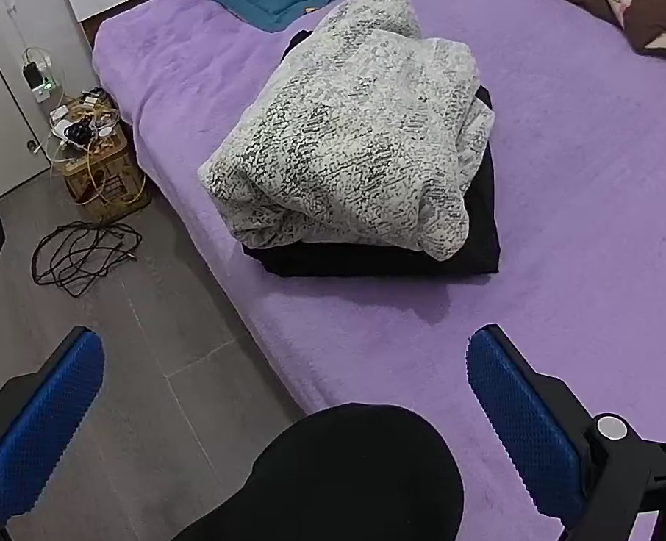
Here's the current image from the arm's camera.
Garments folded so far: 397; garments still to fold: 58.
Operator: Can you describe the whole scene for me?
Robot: A bed with a soft purple cover has a pile of folded fabric on it, with a speckled grey-white piece on top of a black one. Beside the bed, a box holding cables and small electronics stands on a grey floor, with a loose black cable lying nearby. Two blue-padded gripper fingers reach in from the left and right sides.
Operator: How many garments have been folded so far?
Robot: 397 garments
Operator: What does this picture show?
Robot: It shows a gripper's blue-padded fingers in front of a purple bed with a pile of folded cloth on it.
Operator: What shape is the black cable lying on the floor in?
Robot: It lies in a loose, roughly round tangle of loops.
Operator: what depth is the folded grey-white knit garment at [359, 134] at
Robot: ~34.6 cm.
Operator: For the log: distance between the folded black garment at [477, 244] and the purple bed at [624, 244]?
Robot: ~20.6 cm.
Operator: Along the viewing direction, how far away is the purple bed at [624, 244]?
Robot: ~47.0 cm.
